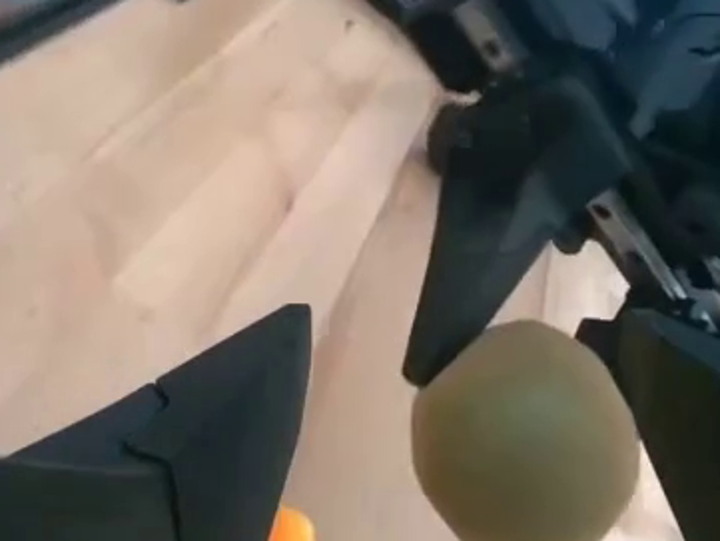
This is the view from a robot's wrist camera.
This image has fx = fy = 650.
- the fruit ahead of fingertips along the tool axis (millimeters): 8
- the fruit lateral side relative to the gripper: right
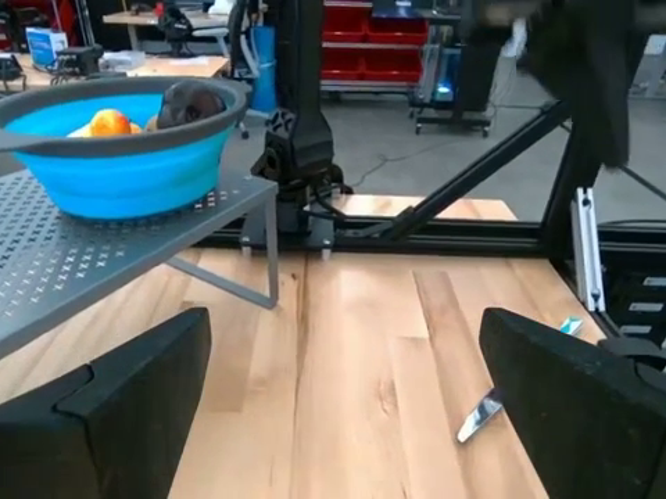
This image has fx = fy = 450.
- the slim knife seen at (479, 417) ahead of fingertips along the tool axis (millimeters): 218
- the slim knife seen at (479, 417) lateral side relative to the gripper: right
